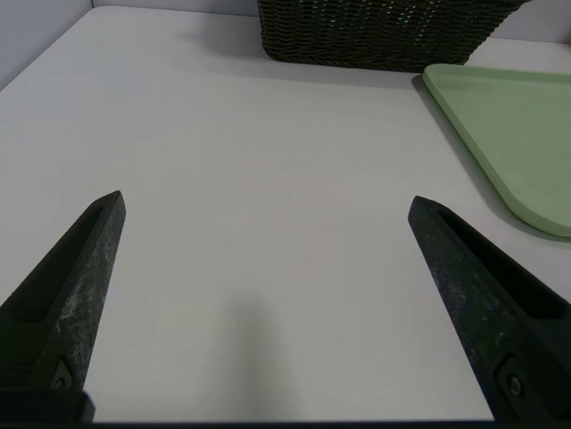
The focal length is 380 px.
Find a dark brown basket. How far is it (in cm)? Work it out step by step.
Pixel: (392, 34)
Edge pixels: (262, 36), (488, 36)
Apparent size = 488 - 262 = 226 px
Actual size ≈ 24.0 cm
Depth = focal length · actual size / apparent size = 380 · 24.0 / 226 = 40.4 cm
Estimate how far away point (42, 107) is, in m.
0.344
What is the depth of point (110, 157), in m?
0.295
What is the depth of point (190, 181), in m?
0.278
